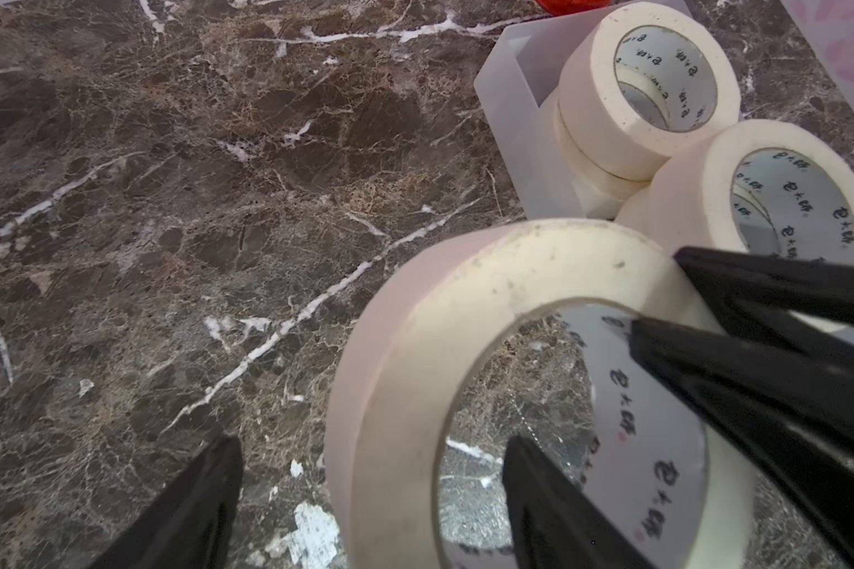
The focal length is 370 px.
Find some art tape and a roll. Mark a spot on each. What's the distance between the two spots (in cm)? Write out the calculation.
Art tape: at (603, 190), depth ≈ 27.6 cm
Roll: at (648, 88), depth ≈ 30.4 cm
Difference across the image ≈ 9.8 cm
Depth difference = 30.4 - 27.6 = 2.8 cm
Total distance = sqrt(difference across the image^2 + depth difference^2) = sqrt(9.8^2 + 2.8^2) = 10.2 cm
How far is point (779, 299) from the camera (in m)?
0.084
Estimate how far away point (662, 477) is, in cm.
10.2
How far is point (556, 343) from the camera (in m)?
0.288
